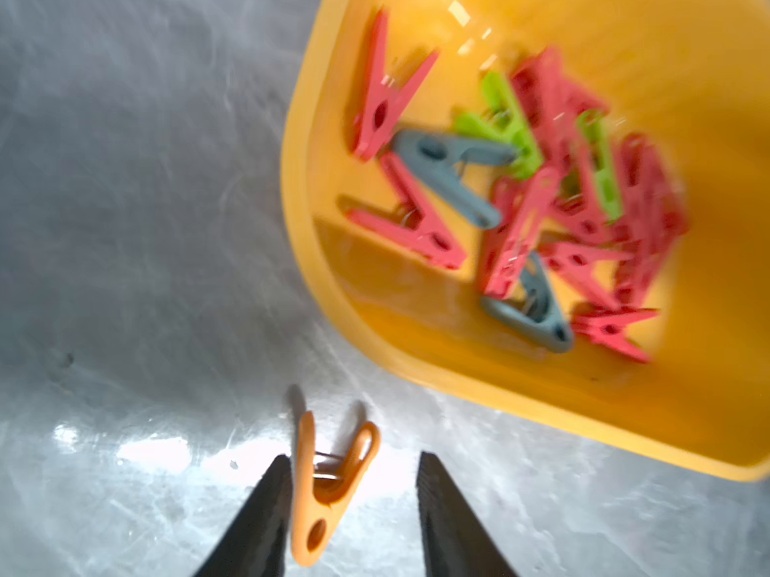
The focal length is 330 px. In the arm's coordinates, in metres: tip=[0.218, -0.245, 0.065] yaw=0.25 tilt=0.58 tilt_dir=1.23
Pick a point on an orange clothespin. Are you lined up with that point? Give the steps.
Orange clothespin: pixel (317, 497)
Where the gripper would land: (320, 407)
Offset right in the image ~ -0.004 m
Offset up in the image ~ -0.030 m
Image right, in the arm's axes = (cos(yaw), sin(yaw)) = (cos(0.25), sin(0.25)) = (0.969, 0.247)
Image up, in the arm's axes = (-sin(yaw), cos(yaw)) = (-0.247, 0.969)
Move = offset right * image right + offset up * image up = -0.004 * (0.969, 0.247) + (-0.030) * (-0.247, 0.969) = (0.004, -0.030) m
New position = tip + move = (0.218, -0.245) + (0.004, -0.030) = (0.222, -0.275) m
Length of the move = sqrt(0.004**2 + (-0.030)**2) = 0.030 m
Lined up (within 0.02 m)? 0.030 >= 0.02, so no
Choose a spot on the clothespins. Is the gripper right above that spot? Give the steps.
Clothespins: pixel (516, 217)
Where the gripper would land: (320, 407)
Offset right in the image ~ 0.084 m
Offset up in the image ~ 0.077 m
Image right, in the arm's axes = (cos(yaw), sin(yaw)) = (cos(0.25), sin(0.25)) = (0.969, 0.247)
Image up, in the arm's axes = (-sin(yaw), cos(yaw)) = (-0.247, 0.969)
Move = offset right * image right + offset up * image up = 0.084 * (0.969, 0.247) + 0.077 * (-0.247, 0.969) = (0.062, 0.095) m
New position = tip + move = (0.218, -0.245) + (0.062, 0.095) = (0.280, -0.150) m
Length of the move = sqrt(0.062**2 + 0.095**2) = 0.113 m
Lined up (within 0.02 m)? 0.113 >= 0.02, so no
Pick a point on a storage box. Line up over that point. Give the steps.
Storage box: pixel (747, 242)
Where the gripper would land: (320, 407)
Offset right in the image ~ 0.203 m
Offset up in the image ~ 0.068 m
Image right, in the arm's axes = (cos(yaw), sin(yaw)) = (cos(0.25), sin(0.25)) = (0.969, 0.247)
Image up, in the arm's axes = (-sin(yaw), cos(yaw)) = (-0.247, 0.969)
Move = offset right * image right + offset up * image up = 0.203 * (0.969, 0.247) + 0.068 * (-0.247, 0.969) = (0.180, 0.116) m
New position = tip + move = (0.218, -0.245) + (0.180, 0.116) = (0.398, -0.129) m
Length of the move = sqrt(0.180**2 + 0.116**2) = 0.214 m
Lined up before moving (within 0.02 m)? 0.214 >= 0.02, so no
